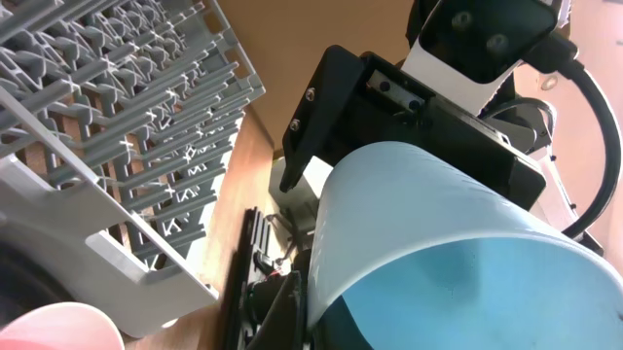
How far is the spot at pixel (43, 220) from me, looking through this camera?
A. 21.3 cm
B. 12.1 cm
A
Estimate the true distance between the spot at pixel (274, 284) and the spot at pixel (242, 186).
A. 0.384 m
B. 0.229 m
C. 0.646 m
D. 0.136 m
B
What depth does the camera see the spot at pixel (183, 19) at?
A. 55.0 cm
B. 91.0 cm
A
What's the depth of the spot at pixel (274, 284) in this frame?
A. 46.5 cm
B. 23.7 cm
A
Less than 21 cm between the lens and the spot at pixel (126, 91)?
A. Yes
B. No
B
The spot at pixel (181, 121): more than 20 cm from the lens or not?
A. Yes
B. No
A
